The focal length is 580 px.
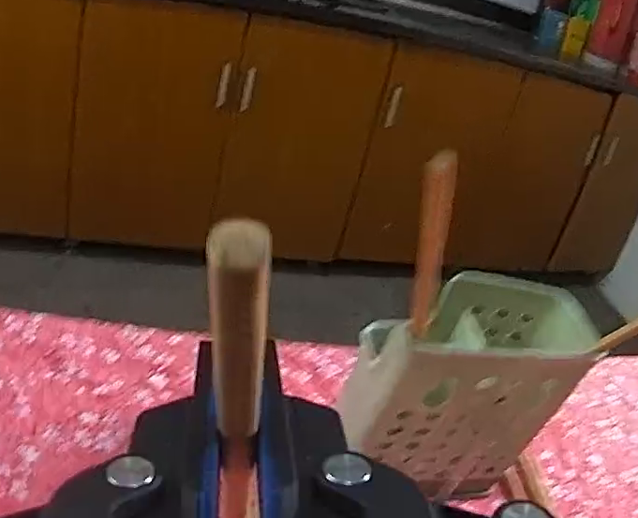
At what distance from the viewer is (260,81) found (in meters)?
1.311

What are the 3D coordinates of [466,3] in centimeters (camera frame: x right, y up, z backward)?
(54.8, 89.1, -186.3)

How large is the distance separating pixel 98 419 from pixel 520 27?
208.6cm

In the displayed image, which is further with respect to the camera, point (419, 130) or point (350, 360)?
point (419, 130)

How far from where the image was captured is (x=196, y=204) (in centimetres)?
145.8

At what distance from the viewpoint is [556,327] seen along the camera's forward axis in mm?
335

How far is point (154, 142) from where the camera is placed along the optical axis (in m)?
1.328

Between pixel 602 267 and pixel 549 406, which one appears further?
pixel 602 267

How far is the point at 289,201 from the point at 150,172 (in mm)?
376

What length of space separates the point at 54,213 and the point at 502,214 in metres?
1.302

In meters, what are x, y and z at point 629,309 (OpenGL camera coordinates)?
(1.171, -0.204, -1.936)

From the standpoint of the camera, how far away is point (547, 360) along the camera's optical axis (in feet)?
0.938

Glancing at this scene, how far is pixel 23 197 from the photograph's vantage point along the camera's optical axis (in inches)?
51.82

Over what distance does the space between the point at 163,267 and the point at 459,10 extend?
1.341 m

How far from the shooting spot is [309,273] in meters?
1.684

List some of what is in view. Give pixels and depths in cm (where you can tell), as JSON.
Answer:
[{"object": "pale green perforated utensil holder", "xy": [465, 384], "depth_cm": 28.7}, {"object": "wooden handle", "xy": [433, 234]}, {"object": "wooden chopstick", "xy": [239, 320]}]

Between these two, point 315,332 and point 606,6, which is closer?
point 315,332

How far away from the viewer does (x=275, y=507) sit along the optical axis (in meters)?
0.067
